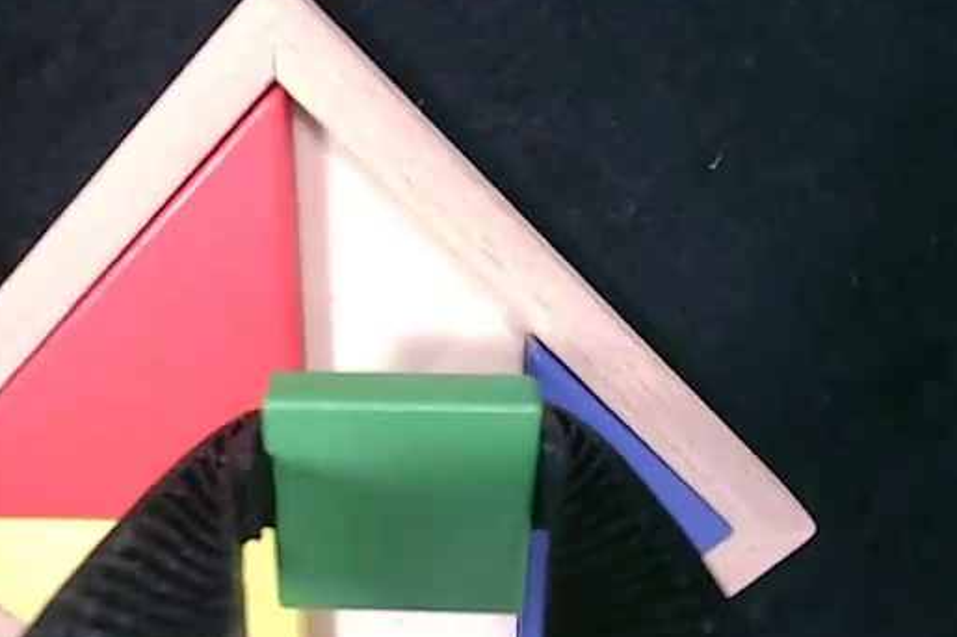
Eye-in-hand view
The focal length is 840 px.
The green square at (398, 493) is approximately 3.7cm in width.
The real-world distance between the red triangle at (157, 374) and the square wooden tray at (452, 190) is approximately 5.4cm.
